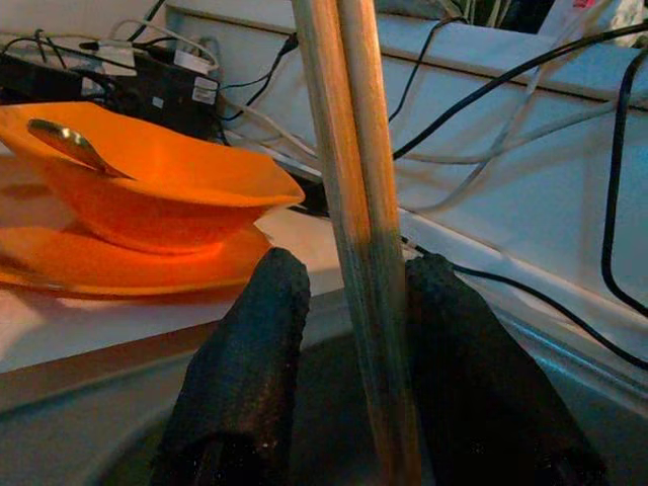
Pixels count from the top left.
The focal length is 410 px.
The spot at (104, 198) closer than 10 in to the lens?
yes
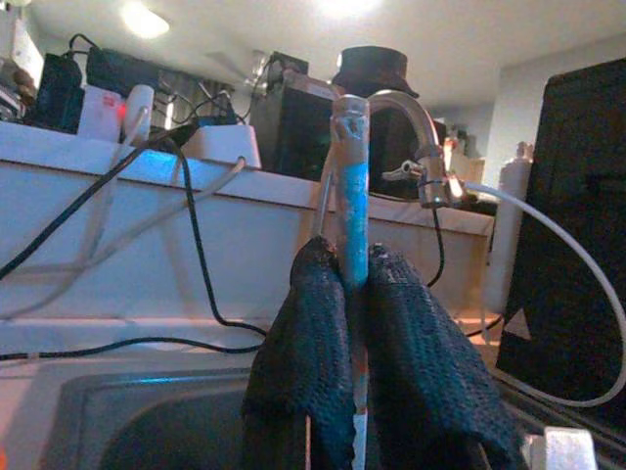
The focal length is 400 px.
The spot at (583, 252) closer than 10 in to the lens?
no
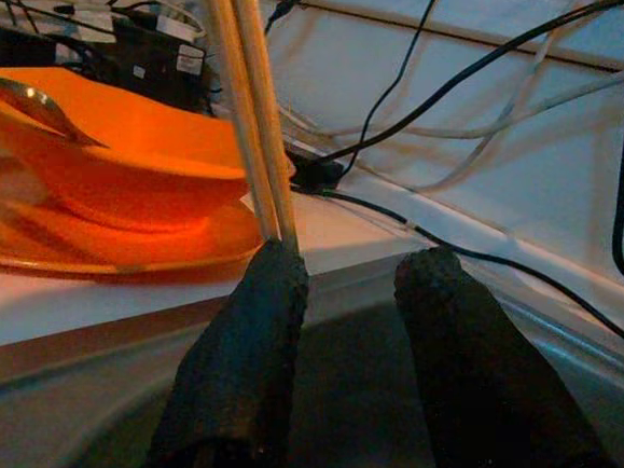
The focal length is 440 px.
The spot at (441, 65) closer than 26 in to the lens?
yes
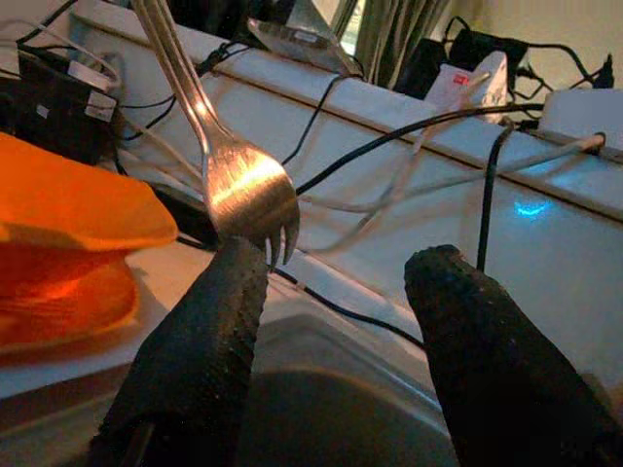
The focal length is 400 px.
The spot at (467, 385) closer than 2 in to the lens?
no
